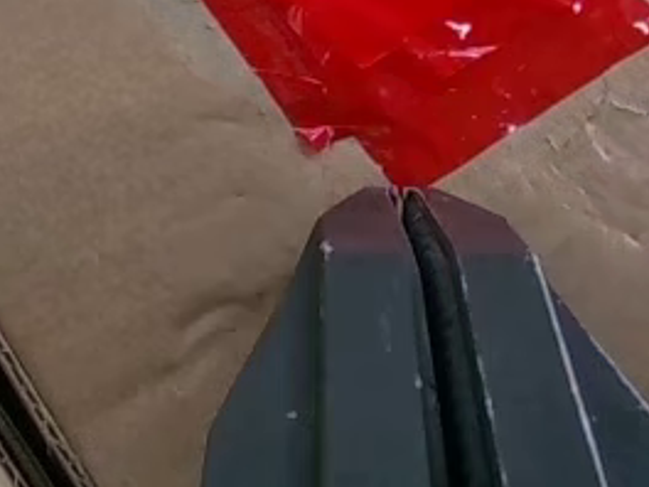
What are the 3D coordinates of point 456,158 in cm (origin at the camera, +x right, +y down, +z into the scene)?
(1.5, -1.0, 11.0)

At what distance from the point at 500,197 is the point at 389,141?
1.4cm

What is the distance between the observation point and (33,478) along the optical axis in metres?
0.091

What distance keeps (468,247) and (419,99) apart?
3.4 cm

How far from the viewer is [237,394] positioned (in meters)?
0.072

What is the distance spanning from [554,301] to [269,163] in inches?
1.65

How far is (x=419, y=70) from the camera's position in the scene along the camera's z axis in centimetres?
11.4

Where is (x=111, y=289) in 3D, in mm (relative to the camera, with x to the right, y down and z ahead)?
(-21, 4, 98)

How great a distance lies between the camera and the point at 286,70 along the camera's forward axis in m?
0.111

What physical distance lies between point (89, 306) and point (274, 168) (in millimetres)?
25

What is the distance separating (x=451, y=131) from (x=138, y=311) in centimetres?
4.1

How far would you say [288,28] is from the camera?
114 millimetres

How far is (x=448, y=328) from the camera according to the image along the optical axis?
7.3cm

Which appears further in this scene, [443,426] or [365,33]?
[365,33]

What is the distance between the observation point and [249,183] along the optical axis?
0.343 ft

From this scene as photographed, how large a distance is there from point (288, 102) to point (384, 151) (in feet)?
0.040

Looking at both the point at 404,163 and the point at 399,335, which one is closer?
the point at 399,335

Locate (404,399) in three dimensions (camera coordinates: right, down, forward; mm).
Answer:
(5, 10, 64)

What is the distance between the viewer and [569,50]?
11.8cm

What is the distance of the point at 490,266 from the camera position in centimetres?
7.8
